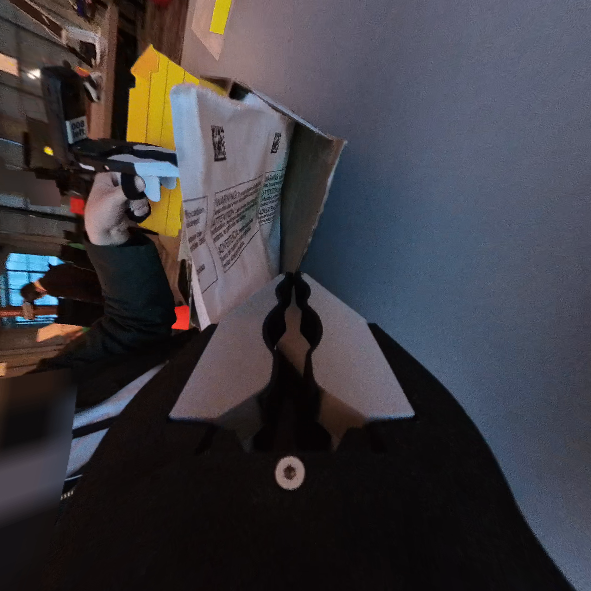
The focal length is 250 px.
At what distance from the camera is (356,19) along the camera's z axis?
22.4 cm

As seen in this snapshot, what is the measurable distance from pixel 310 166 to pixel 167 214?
0.405m

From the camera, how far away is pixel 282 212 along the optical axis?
0.220 meters

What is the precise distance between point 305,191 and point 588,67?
157 millimetres

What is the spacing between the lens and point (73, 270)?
283.9cm

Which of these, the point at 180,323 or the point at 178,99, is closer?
the point at 178,99

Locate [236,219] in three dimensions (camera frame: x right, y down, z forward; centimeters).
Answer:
(-3.0, -3.8, 13.0)

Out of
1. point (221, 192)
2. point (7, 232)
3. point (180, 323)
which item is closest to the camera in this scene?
point (221, 192)

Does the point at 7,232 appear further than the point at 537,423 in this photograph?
Yes

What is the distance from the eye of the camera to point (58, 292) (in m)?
2.459

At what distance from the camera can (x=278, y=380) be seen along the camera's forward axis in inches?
10.88

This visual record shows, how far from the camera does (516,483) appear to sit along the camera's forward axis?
0.470ft

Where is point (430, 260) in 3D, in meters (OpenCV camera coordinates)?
(0.094, -0.024, 0.178)

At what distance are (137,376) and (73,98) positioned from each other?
42.2 centimetres

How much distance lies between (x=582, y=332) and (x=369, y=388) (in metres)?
0.131

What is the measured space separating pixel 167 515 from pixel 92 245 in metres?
0.486

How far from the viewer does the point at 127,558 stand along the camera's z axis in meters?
0.040

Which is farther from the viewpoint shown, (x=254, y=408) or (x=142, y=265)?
(x=142, y=265)

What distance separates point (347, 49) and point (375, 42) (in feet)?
0.109

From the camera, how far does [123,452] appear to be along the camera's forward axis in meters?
0.057

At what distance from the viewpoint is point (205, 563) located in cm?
4.0

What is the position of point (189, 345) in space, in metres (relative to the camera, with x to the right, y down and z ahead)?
(-0.036, 0.017, 0.086)

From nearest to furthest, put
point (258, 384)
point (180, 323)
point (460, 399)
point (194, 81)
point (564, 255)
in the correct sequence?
1. point (258, 384)
2. point (564, 255)
3. point (460, 399)
4. point (194, 81)
5. point (180, 323)
